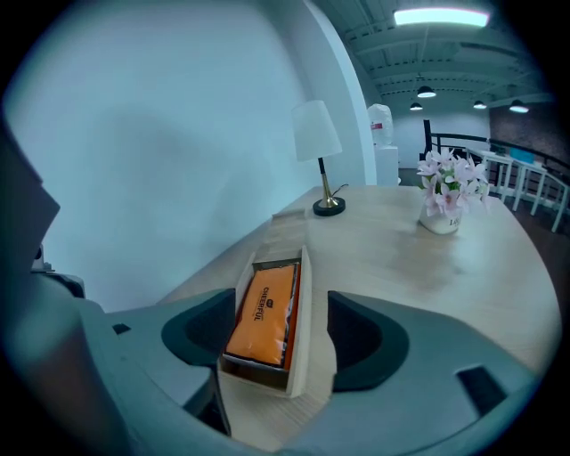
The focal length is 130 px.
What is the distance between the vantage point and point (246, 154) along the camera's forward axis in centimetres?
49.6

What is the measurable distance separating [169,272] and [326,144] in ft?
2.12

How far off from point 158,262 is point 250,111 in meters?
0.67

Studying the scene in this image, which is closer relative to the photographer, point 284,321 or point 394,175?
point 284,321

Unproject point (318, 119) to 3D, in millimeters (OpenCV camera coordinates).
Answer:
(108, -311, 327)

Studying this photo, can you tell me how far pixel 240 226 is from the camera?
52.9cm

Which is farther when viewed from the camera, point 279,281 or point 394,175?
point 394,175

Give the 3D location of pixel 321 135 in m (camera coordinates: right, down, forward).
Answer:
(0.120, -0.267, 0.347)

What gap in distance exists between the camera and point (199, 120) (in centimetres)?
34.5

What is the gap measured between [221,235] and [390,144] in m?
1.81

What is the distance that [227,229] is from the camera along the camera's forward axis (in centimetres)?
49.3

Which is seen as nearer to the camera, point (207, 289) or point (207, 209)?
point (207, 289)

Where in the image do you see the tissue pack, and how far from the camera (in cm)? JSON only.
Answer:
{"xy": [264, 312], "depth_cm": 16.0}

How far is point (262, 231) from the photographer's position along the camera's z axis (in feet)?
1.78

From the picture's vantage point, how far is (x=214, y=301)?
2.65 inches

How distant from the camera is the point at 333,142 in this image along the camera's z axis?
1.160 ft

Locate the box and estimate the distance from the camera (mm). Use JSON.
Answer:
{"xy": [301, 294], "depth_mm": 169}

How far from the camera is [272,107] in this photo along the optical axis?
1.754 feet

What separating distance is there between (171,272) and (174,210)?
0.21m
